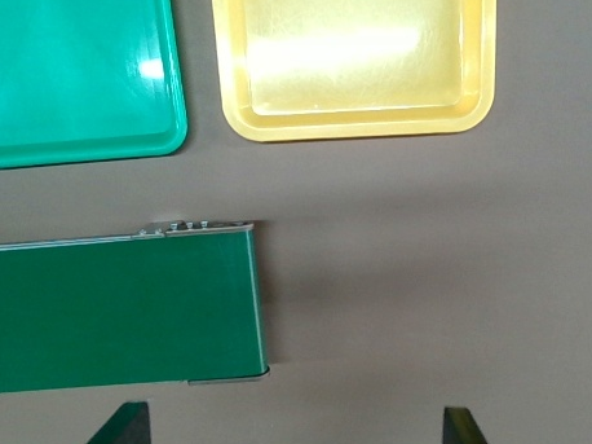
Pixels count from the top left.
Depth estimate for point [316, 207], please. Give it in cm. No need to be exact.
I'd estimate 54 cm.
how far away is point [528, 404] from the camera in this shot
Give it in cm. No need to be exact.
Roughly 57 cm.
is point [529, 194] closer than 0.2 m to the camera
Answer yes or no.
no
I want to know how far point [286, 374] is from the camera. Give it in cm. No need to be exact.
58 cm or so.
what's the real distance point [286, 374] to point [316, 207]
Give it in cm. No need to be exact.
Somewhere around 20 cm.
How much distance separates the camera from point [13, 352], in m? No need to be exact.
It's about 0.52 m away.
